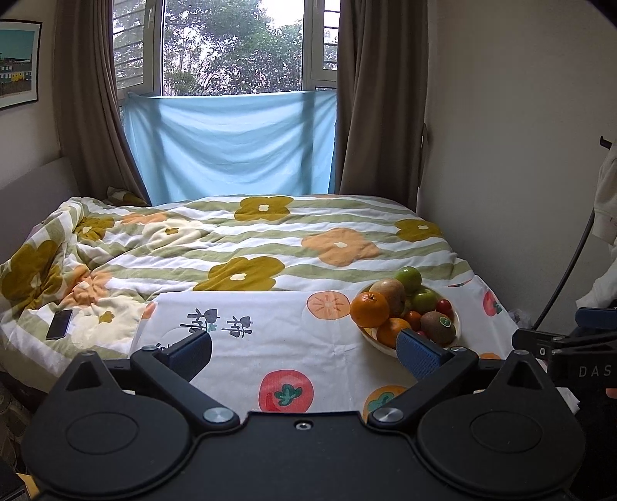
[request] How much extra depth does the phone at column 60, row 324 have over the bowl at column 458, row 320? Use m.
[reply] 0.206 metres.
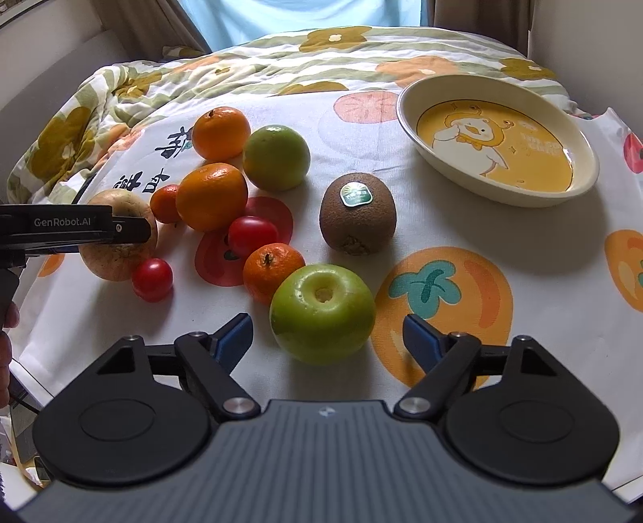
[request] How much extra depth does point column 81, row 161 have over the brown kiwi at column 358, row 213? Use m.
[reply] 0.544 metres.
